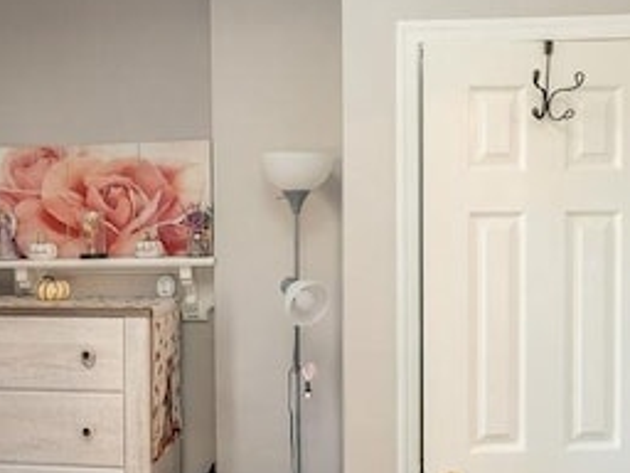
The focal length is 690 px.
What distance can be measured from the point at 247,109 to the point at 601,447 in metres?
1.54

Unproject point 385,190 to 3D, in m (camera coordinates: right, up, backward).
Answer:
(0.18, 0.12, -1.80)

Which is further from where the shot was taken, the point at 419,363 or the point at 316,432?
the point at 316,432

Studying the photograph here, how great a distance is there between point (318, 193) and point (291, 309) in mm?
549

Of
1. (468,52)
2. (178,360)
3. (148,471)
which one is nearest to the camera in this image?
(468,52)

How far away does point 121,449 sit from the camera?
2.12 metres

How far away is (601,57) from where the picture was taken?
70.3 inches

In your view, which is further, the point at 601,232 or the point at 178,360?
the point at 178,360

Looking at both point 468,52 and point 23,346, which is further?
point 23,346

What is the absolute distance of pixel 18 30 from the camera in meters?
2.61

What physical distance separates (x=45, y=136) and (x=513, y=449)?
1997 mm

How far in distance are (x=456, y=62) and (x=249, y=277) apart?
1.07m

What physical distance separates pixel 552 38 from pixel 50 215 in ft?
6.11

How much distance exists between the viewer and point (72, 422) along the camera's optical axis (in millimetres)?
2128

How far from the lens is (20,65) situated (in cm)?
262

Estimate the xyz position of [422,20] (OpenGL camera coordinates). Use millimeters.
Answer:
(268, 550, -1794)

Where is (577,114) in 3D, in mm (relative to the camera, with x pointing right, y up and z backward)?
(652, 304, -1779)

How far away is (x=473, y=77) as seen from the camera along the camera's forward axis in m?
1.78

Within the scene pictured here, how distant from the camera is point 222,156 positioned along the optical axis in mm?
2449

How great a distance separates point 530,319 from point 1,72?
2.14 metres

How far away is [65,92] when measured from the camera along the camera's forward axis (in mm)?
2621

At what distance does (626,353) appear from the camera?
1.81 m

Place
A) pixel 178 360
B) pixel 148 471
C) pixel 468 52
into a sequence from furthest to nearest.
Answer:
pixel 178 360 > pixel 148 471 > pixel 468 52
